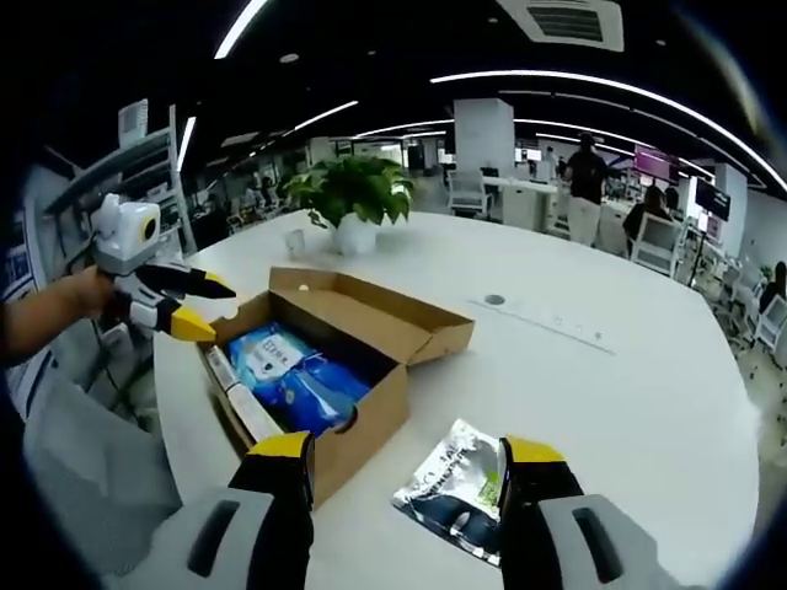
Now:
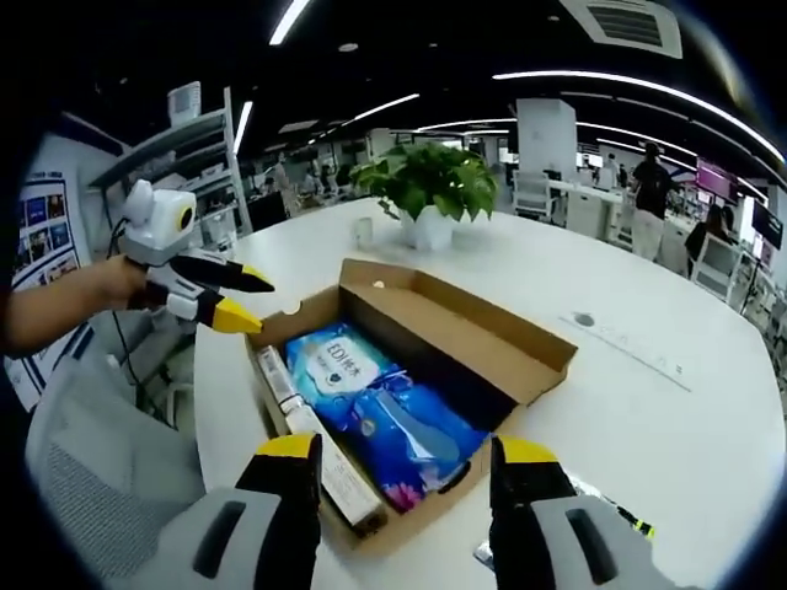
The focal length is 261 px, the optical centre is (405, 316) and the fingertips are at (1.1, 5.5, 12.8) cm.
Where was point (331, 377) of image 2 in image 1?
[265, 367]
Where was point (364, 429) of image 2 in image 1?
[287, 399]
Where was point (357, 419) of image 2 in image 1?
[282, 392]
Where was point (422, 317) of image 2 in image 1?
[340, 311]
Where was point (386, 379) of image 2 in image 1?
[305, 361]
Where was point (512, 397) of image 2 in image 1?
[395, 360]
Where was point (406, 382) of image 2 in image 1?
[322, 362]
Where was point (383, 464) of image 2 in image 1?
[301, 423]
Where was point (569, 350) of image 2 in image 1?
[461, 322]
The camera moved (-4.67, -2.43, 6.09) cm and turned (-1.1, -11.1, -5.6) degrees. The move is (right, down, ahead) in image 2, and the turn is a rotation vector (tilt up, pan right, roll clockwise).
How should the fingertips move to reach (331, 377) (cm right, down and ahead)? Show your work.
Same point in image 1: (265, 367)
Lens distortion: noticeable, but triangulation still works here
With the camera's turn undone = (265, 367) rotated by (1.1, 11.1, 5.6) degrees = (321, 348)
Parallax in y = 348 − 377 = -29 px
Pixels from centre = 348 − 316 = 32 px
Depth = (focal length × move down − pixels from centre × move ahead) ÷ parallax = (261 × (-2.43) − 32 × 6.09) ÷ (-29) = (-634.23 − 194.88) ÷ (-29) = -829.11 ÷ (-29) = 28.6 cm
Right of the camera ≈ -8.5 cm
Down from the camera ≈ 7.1 cm
From the fingertips = (right, down, depth) − fingertips = (-8.5, 7.1, 28.6) − (1.1, 5.5, 12.8) = (-9.6, 1.6, 15.8) cm
If I closed now, would that point be between the fingertips? no
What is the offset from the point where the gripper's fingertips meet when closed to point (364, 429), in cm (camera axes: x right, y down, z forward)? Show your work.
Same point in image 1: (287, 399)
Lens distortion: noticeable, but triangulation still works here
With the camera's turn undone = (287, 399) rotated by (1.1, 11.1, 5.6) degrees = (337, 380)
Parallax in y = 380 − 429 = -49 px
Pixels from centre = 380 − 316 = 64 px
Depth = (focal length × move down − pixels from centre × move ahead) ÷ parallax = (261 × (-2.43) − 64 × 6.09) ÷ (-49) = (-634.23 − 389.76) ÷ (-49) = -1023.99 ÷ (-49) = 20.9 cm
Right of the camera ≈ -3.5 cm
Down from the camera ≈ 9.7 cm
From the fingertips = (right, down, depth) − fingertips = (-3.5, 9.7, 20.9) − (1.1, 5.5, 12.8) = (-4.6, 4.2, 8.1) cm
If I closed now, would that point be between the fingertips? no
